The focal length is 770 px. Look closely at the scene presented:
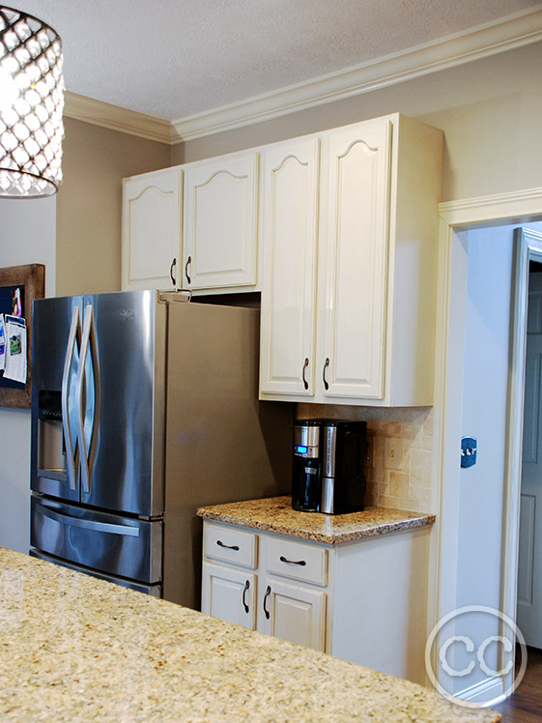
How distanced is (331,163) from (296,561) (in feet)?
4.85

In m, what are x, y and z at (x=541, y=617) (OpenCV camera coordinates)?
(1.44, 1.36, 4.07)

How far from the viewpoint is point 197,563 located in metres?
3.01

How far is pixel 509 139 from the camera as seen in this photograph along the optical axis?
9.14 ft

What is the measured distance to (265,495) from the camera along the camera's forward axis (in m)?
3.27

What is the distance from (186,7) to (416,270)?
124cm

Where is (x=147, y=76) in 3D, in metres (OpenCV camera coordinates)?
(-0.54, -1.23, 3.32)

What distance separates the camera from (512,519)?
348 cm

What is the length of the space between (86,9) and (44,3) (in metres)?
0.14

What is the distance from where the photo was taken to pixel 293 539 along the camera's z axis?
2650 millimetres

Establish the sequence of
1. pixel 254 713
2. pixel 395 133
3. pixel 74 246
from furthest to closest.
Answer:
pixel 74 246 → pixel 395 133 → pixel 254 713

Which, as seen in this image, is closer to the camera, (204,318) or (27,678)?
(27,678)

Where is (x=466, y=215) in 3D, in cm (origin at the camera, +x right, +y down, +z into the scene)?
(74, -55, 291)

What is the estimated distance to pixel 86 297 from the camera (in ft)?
10.1

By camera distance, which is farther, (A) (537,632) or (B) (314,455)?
(A) (537,632)

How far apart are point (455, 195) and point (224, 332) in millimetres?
1049

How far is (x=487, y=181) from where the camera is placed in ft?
9.36

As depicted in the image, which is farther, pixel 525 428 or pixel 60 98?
pixel 525 428

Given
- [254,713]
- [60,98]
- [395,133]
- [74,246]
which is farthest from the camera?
[74,246]

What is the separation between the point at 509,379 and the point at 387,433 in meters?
0.76

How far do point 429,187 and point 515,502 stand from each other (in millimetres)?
1518

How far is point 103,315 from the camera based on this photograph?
3.00 meters

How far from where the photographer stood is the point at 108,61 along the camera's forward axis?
317cm
